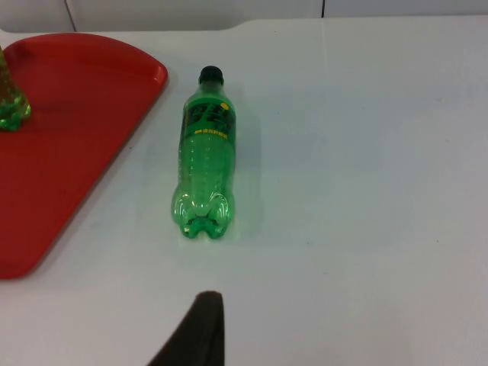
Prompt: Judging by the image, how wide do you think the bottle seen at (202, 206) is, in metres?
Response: 0.059 m

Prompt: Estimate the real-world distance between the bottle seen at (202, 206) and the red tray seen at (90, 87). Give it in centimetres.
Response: 30.0 cm

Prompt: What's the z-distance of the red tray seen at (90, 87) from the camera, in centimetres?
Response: 63.3 cm

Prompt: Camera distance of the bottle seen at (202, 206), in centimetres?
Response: 44.0 cm

